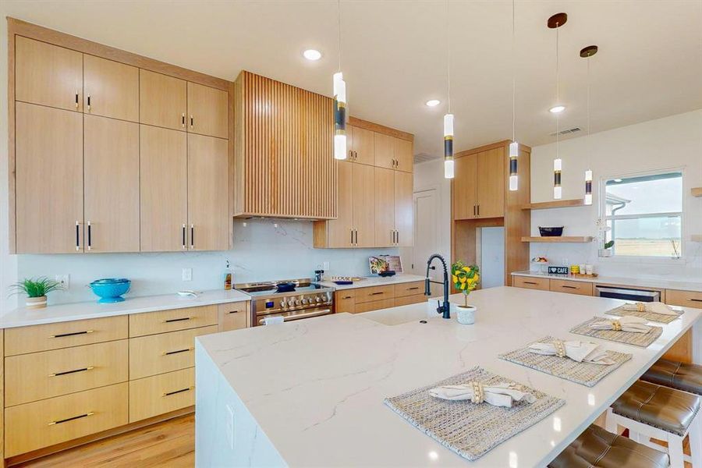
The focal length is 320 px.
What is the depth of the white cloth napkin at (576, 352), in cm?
134.8
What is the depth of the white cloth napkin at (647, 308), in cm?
217.8
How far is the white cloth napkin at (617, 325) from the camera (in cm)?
178.5
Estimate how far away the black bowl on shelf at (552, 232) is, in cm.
461.3
